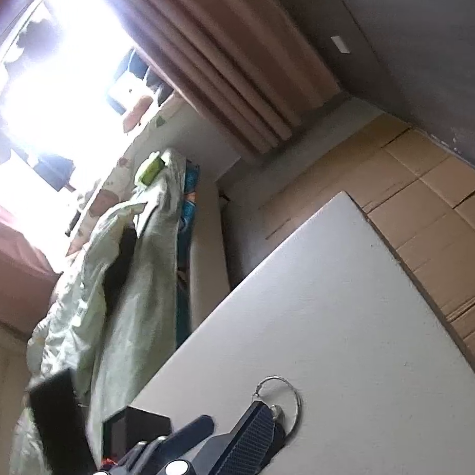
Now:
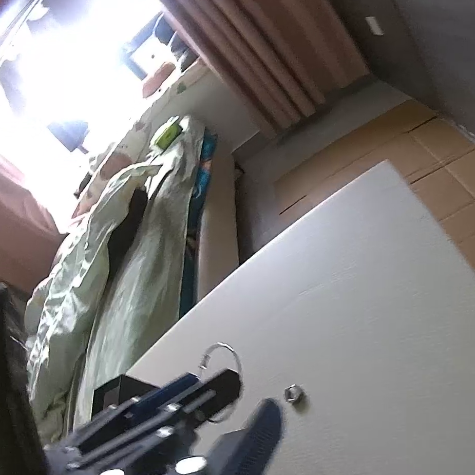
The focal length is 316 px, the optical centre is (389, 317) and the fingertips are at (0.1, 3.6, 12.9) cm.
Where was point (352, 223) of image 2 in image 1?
[318, 254]
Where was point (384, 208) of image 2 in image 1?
[342, 239]
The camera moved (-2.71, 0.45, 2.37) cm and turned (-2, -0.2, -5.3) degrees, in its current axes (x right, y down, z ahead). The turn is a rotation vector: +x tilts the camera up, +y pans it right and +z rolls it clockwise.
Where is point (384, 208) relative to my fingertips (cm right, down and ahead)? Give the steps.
In image 1: (342, 239)
Lens distortion: small
With the camera's turn undone = (342, 239) rotated by (2, 0.2, 5.3) degrees = (351, 223)
Shift in x = 351 − 384 = -33 px
Pixels from centre = 351 − 389 = -38 px
Depth = (focal length × move right − pixels from centre × move ahead) ÷ shift = (316 × (-2.71) − (-38) × 2.37) ÷ (-33) = (-856.36 − (-90.06)) ÷ (-33) = -766.3 ÷ (-33) = 23.2 cm
Right of the camera ≈ -0.3 cm
Down from the camera ≈ -8.3 cm
From the fingertips = (right, down, depth) − fingertips = (-0.3, -8.3, 23.2) − (0.1, 3.6, 12.9) = (-0.4, -11.9, 10.3) cm
If I closed now, would that point be between the fingertips? no
